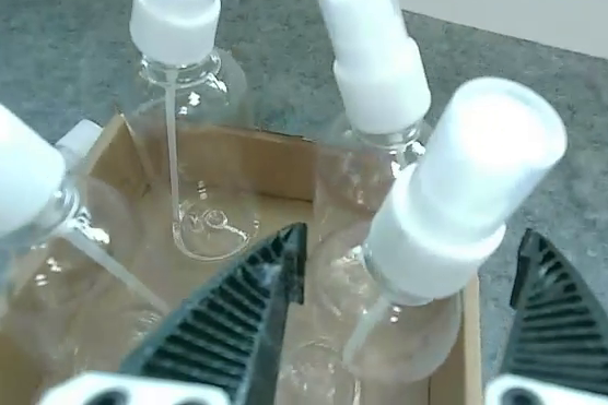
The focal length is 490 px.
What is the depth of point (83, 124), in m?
0.228
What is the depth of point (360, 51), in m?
0.114
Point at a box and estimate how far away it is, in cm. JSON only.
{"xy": [276, 162], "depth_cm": 21.8}
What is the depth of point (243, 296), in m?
0.092
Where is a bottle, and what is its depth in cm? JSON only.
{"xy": [194, 91], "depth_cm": 15.0}
